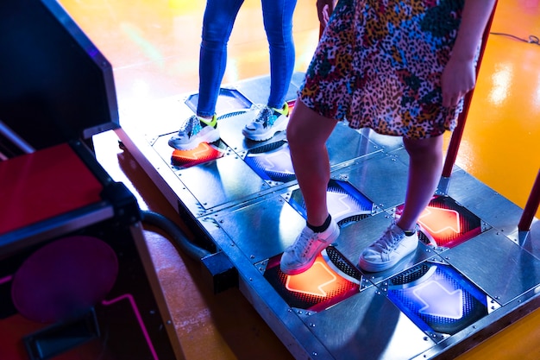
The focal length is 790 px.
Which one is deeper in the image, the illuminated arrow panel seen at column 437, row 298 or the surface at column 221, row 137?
the surface at column 221, row 137

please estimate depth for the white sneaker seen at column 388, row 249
2.91 m

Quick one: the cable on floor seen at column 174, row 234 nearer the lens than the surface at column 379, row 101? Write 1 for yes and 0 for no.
0

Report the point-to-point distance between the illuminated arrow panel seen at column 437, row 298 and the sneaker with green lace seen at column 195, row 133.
1.34 m

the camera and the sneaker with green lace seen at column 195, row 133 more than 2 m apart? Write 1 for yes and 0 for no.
1

